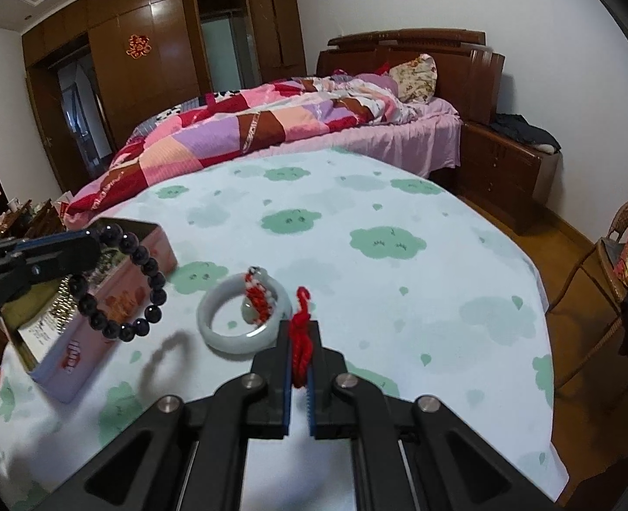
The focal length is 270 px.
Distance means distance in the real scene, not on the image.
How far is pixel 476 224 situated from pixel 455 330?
13.4 centimetres

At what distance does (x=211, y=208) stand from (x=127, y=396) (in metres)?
0.250

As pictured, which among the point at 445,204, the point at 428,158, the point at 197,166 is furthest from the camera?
the point at 428,158

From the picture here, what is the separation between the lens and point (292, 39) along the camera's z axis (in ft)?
8.513

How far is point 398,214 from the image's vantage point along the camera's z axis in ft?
0.884

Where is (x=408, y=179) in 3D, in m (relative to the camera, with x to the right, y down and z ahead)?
(0.124, -0.099, 0.326)

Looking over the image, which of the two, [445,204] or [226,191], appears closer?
[445,204]

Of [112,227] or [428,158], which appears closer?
[112,227]

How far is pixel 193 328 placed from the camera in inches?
7.41

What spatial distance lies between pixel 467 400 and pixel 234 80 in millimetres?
4254

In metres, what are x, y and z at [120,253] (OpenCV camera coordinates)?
(-0.232, -0.003, 0.261)

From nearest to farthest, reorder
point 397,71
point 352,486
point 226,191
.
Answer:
point 352,486 < point 226,191 < point 397,71

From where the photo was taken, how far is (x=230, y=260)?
0.247 m

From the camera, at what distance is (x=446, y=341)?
0.155 meters

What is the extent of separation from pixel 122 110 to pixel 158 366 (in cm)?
338.3

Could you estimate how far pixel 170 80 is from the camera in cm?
226.8

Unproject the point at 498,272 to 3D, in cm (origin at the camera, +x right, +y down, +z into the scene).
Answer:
(15.9, 1.4, 18.9)

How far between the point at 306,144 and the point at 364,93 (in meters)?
0.566

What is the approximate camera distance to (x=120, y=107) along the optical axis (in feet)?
6.954

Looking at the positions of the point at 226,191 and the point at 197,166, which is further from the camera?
the point at 197,166

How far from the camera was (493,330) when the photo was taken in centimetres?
15.1

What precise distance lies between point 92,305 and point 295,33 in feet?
12.399

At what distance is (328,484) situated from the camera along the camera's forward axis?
0.321ft
